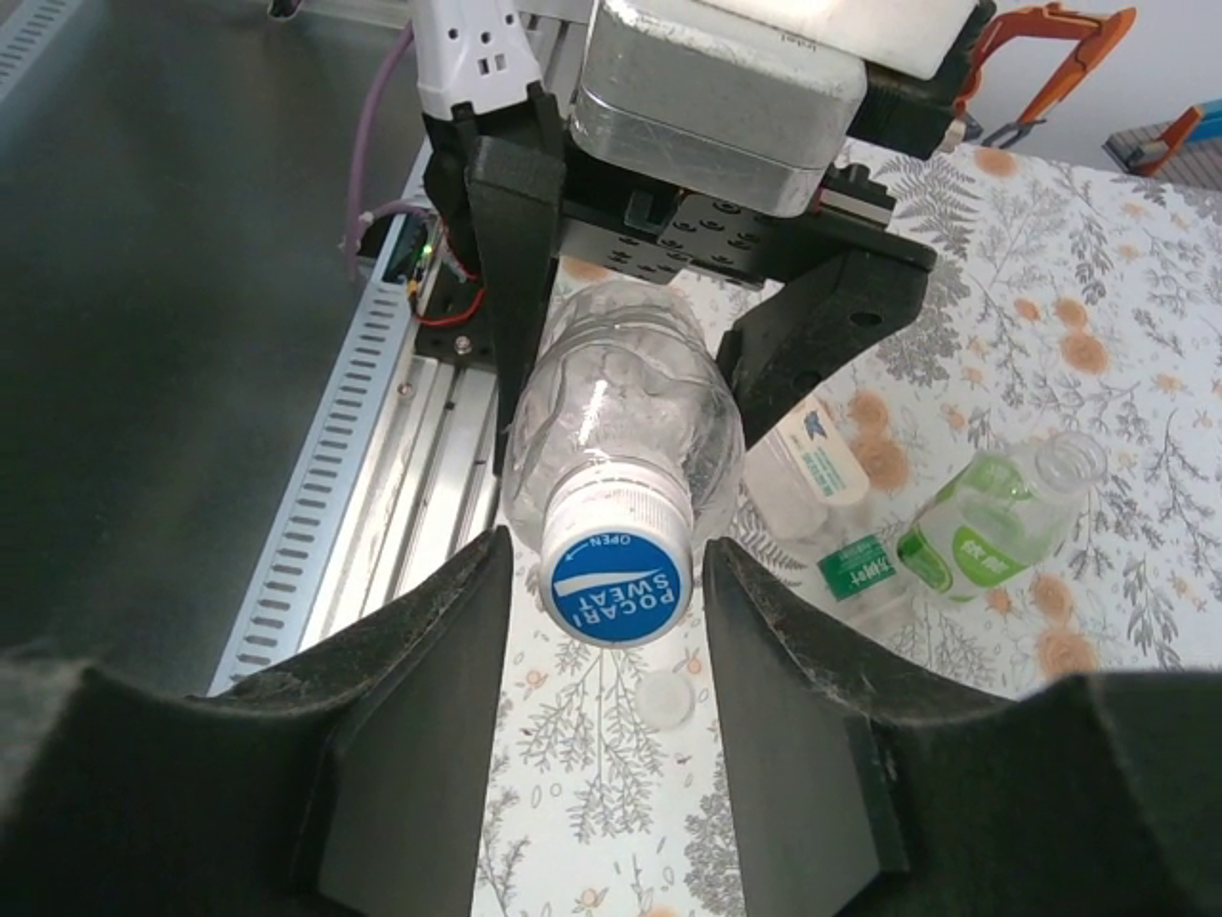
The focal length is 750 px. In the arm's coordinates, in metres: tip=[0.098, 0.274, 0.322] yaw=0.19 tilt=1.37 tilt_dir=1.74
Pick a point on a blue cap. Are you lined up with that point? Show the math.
Blue cap: at (615, 570)
Spot straight below the gripper: (605, 552)
Error right in the image ≈ 0.001 m
Error up in the image ≈ -0.007 m
Image right, in the arm's axes = (cos(yaw), sin(yaw)) = (cos(0.19), sin(0.19)) = (0.982, 0.189)
Image up, in the arm's axes = (-sin(yaw), cos(yaw)) = (-0.189, 0.982)
Move = error right · image right + error up · image up = 0.001 · (0.982, 0.189) + (-0.007) · (-0.189, 0.982) = (0.002, -0.007) m
New position = tip + move = (0.098, 0.274) + (0.002, -0.007) = (0.100, 0.267) m
Distance to move = √(0.002² + (-0.007)²) = 0.007 m
Lined up (within 0.02 m)? 0.007 < 0.02, so yes
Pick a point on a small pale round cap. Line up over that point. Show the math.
Small pale round cap: at (663, 702)
Spot straight below the gripper: (605, 552)
Error right in the image ≈ 0.068 m
Error up in the image ≈ 0.031 m, ignoring height (the point only appears below the landing spot because of the viewpoint)
Image right, in the arm's axes = (cos(yaw), sin(yaw)) = (cos(0.19), sin(0.19)) = (0.982, 0.189)
Image up, in the arm's axes = (-sin(yaw), cos(yaw)) = (-0.189, 0.982)
Move = error right · image right + error up · image up = 0.068 · (0.982, 0.189) + 0.031 · (-0.189, 0.982) = (0.061, 0.043) m
New position = tip + move = (0.098, 0.274) + (0.061, 0.043) = (0.159, 0.317) m
Distance to move = √(0.061² + 0.043²) = 0.075 m
Lined up to begin with (within 0.02 m)? 0.075 ≥ 0.02, so no
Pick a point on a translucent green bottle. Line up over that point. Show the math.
Translucent green bottle: at (993, 526)
Spot straight below the gripper: (605, 552)
Error right in the image ≈ 0.228 m
Error up in the image ≈ 0.104 m
Image right, in the arm's axes = (cos(yaw), sin(yaw)) = (cos(0.19), sin(0.19)) = (0.982, 0.189)
Image up, in the arm's axes = (-sin(yaw), cos(yaw)) = (-0.189, 0.982)
Move = error right · image right + error up · image up = 0.228 · (0.982, 0.189) + 0.104 · (-0.189, 0.982) = (0.204, 0.145) m
New position = tip + move = (0.098, 0.274) + (0.204, 0.145) = (0.302, 0.419) m
Distance to move = √(0.204² + 0.145²) = 0.250 m
Lined up to begin with (within 0.02 m)? 0.250 ≥ 0.02, so no
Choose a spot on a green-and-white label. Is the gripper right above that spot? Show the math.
Green-and-white label: at (858, 568)
Spot straight below the gripper: (605, 552)
Error right in the image ≈ 0.179 m
Error up in the image ≈ 0.102 m, ignoring height (the point only appears below the landing spot because of the viewpoint)
Image right, in the arm's axes = (cos(yaw), sin(yaw)) = (cos(0.19), sin(0.19)) = (0.982, 0.189)
Image up, in the arm's axes = (-sin(yaw), cos(yaw)) = (-0.189, 0.982)
Move = error right · image right + error up · image up = 0.179 · (0.982, 0.189) + 0.102 · (-0.189, 0.982) = (0.157, 0.134) m
New position = tip + move = (0.098, 0.274) + (0.157, 0.134) = (0.255, 0.408) m
Distance to move = √(0.157² + 0.134²) = 0.206 m
Lined up (within 0.02 m)? 0.206 ≥ 0.02, so no
